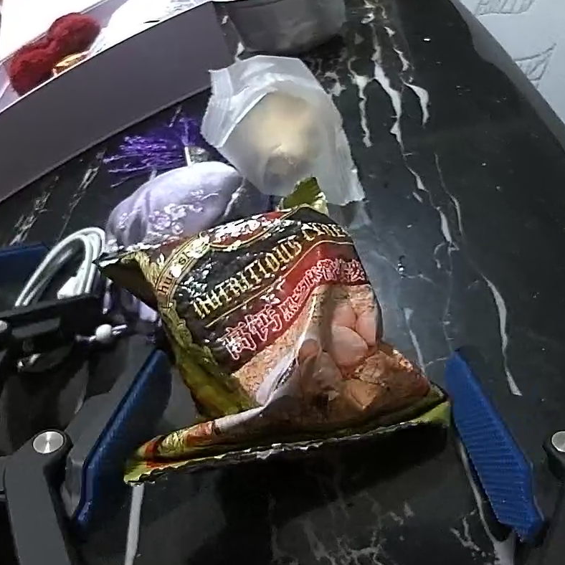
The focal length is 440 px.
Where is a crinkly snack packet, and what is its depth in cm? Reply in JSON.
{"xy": [267, 302], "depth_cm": 10.1}
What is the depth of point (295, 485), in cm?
11.0
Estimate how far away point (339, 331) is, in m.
0.099
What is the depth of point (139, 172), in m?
0.237
